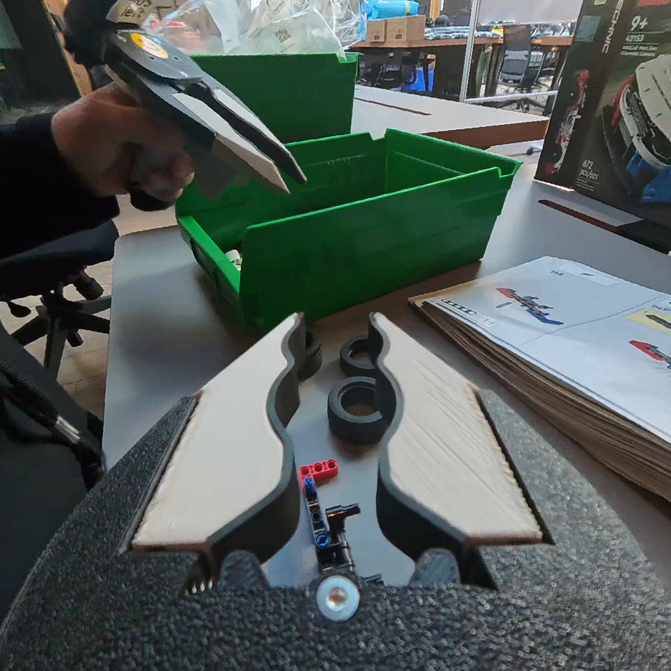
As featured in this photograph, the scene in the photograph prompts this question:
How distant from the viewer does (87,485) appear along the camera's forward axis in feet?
0.739

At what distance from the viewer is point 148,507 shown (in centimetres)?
6.6

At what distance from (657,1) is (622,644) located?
66.6 centimetres

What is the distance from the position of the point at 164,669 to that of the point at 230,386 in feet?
0.198

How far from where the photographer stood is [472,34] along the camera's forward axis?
100.52 inches

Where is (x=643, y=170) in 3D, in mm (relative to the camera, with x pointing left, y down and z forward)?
(-399, -211, 497)

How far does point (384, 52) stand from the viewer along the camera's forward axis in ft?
10.103

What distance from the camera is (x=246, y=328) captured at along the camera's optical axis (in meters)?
0.344

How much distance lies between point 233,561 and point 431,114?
88.9 centimetres

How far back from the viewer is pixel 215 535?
62mm

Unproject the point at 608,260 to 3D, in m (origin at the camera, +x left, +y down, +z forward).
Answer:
(-0.305, -0.082, 0.424)

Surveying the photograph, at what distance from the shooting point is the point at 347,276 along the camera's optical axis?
1.107ft

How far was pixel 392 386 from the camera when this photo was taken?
3.88 inches

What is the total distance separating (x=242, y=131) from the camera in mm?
327

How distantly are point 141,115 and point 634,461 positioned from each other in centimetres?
39.6

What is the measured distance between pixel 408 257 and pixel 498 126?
462 millimetres

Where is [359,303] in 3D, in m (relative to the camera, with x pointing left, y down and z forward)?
(-0.024, -0.030, 0.370)
